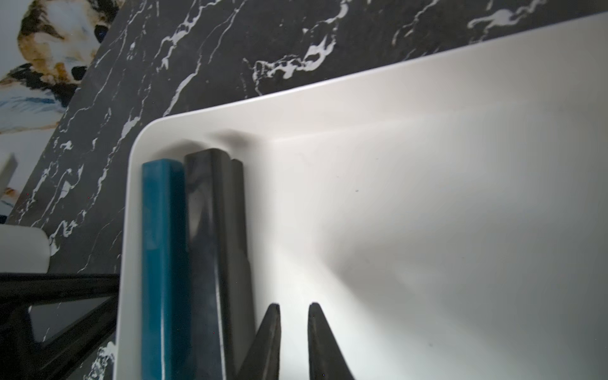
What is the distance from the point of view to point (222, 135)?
0.152 m

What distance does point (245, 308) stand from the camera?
137mm

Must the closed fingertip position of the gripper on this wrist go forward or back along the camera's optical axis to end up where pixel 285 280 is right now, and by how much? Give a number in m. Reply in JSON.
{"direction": "forward", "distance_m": 0.047}

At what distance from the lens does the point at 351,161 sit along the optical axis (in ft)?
0.445

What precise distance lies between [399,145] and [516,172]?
5.7 cm

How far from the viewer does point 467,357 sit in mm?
108

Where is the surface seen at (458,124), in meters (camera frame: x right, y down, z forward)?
(0.090, -0.035, 0.119)

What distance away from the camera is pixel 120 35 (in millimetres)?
234

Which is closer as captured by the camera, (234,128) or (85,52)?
(234,128)

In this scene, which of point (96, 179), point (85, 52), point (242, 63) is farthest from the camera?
point (85, 52)

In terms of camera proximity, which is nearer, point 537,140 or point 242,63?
point 537,140

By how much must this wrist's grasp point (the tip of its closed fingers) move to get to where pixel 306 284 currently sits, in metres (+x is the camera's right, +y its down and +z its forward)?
(0.005, 0.005, 0.043)

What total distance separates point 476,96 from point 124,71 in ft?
1.008

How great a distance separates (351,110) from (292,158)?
49mm

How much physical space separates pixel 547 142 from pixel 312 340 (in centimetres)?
14.4

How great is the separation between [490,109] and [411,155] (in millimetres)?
45

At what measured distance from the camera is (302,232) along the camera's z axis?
0.465ft

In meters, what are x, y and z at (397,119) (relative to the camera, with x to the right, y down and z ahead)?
(0.061, -0.041, 0.129)

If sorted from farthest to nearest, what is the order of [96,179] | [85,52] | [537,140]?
[85,52] > [96,179] > [537,140]

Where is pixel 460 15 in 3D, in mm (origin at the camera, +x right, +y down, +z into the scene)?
(98, -98, 127)

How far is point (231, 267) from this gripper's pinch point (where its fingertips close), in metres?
0.054

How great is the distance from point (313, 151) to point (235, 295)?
0.323 ft

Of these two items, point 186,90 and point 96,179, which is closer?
point 186,90

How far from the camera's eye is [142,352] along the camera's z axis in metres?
0.134

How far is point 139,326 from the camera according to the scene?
13.5 cm

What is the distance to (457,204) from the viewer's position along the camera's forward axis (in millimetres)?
115

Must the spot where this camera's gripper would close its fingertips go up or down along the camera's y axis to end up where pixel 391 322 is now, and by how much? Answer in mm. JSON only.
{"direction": "down", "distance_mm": 18}
